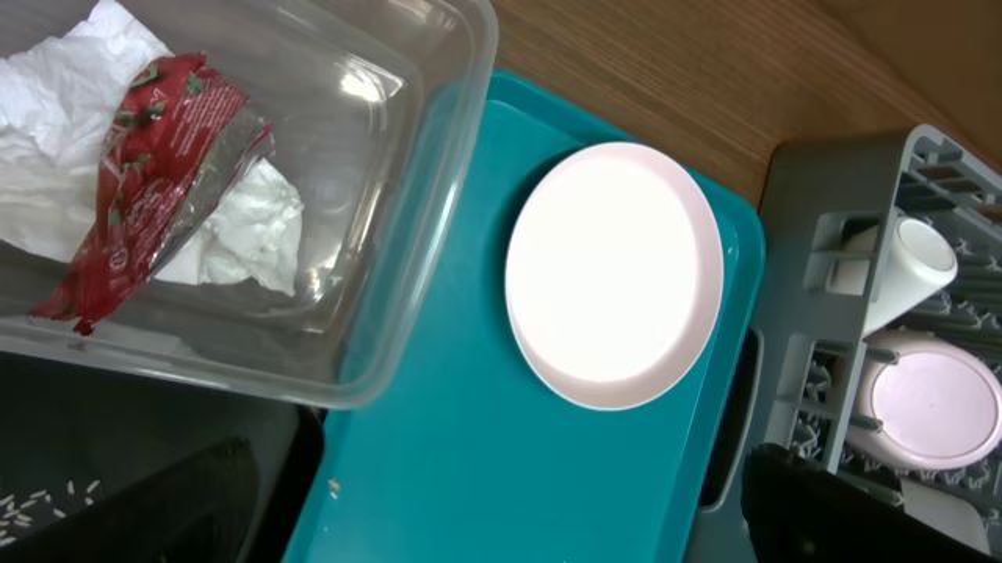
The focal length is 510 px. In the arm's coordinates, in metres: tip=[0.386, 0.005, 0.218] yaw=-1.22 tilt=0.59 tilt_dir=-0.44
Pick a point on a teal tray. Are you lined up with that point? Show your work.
Teal tray: at (489, 474)
Where the gripper would land: (369, 347)
Offset right in the picture ~ 0.098 m
Offset up in the picture ~ -0.111 m
Picture right, in the arm's axes = (cos(yaw), sin(yaw)) = (cos(-1.22), sin(-1.22)) = (0.344, -0.939)
Picture up, in the arm's axes = (-sin(yaw), cos(yaw)) = (0.939, 0.344)
Move = offset right * picture right + offset up * picture up = 0.098 * (0.344, -0.939) + (-0.111) * (0.939, 0.344) = (-0.071, -0.130) m
New position = tip + move = (0.386, 0.005) + (-0.071, -0.130) = (0.315, -0.125) m
Length of the move = sqrt((-0.071)**2 + (-0.130)**2) = 0.148 m
Lined up (within 0.02 m)? 0.148 >= 0.02, so no
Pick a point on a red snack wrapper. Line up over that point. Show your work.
Red snack wrapper: at (185, 139)
Where the gripper would land: (369, 347)
Offset right in the picture ~ -0.069 m
Offset up in the picture ~ 0.087 m
Picture right, in the arm's axes = (cos(yaw), sin(yaw)) = (cos(-1.22), sin(-1.22)) = (0.344, -0.939)
Picture up, in the arm's axes = (-sin(yaw), cos(yaw)) = (0.939, 0.344)
Move = offset right * picture right + offset up * picture up = -0.069 * (0.344, -0.939) + 0.087 * (0.939, 0.344) = (0.058, 0.095) m
New position = tip + move = (0.386, 0.005) + (0.058, 0.095) = (0.444, 0.100) m
Length of the move = sqrt(0.058**2 + 0.095**2) = 0.111 m
Already lined up (within 0.02 m)? 0.111 >= 0.02, so no
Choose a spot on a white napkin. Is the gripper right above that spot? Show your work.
White napkin: at (68, 78)
Where the gripper would land: (369, 347)
Offset right in the picture ~ -0.116 m
Offset up in the picture ~ 0.114 m
Picture right, in the arm's axes = (cos(yaw), sin(yaw)) = (cos(-1.22), sin(-1.22)) = (0.344, -0.939)
Picture up, in the arm's axes = (-sin(yaw), cos(yaw)) = (0.939, 0.344)
Move = offset right * picture right + offset up * picture up = -0.116 * (0.344, -0.939) + 0.114 * (0.939, 0.344) = (0.067, 0.148) m
New position = tip + move = (0.386, 0.005) + (0.067, 0.148) = (0.453, 0.153) m
Length of the move = sqrt(0.067**2 + 0.148**2) = 0.162 m
Lined up (within 0.02 m)? 0.162 >= 0.02, so no
